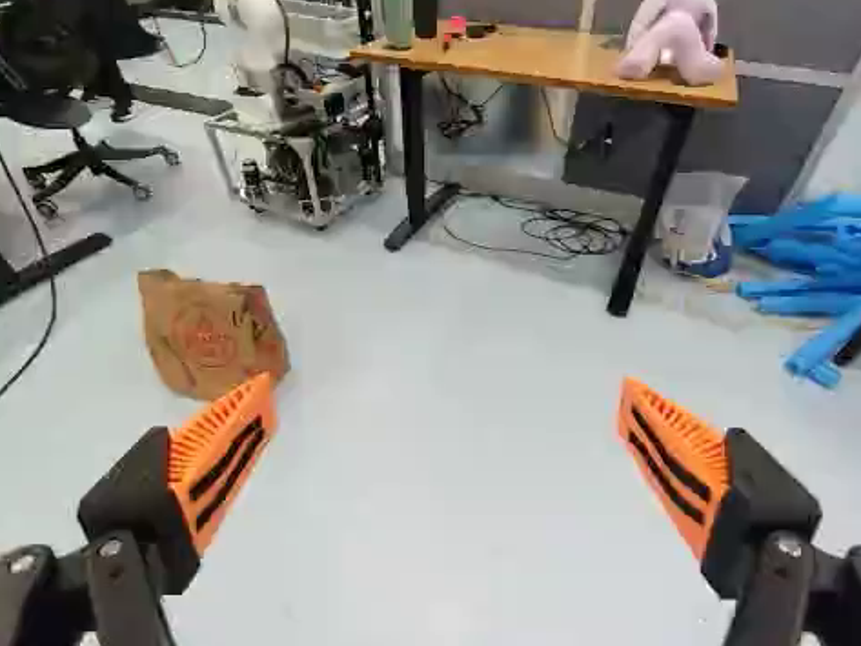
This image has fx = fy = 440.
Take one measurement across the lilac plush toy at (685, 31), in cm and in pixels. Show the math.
Real size ≈ 22.7 cm
Edge pixels: (630, 26), (716, 34)
Size in pixels = √((716 - 630)² + (34 - 26)²) = 86 px
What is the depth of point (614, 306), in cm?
144.3
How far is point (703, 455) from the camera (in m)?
0.131
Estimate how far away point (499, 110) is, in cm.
183.0
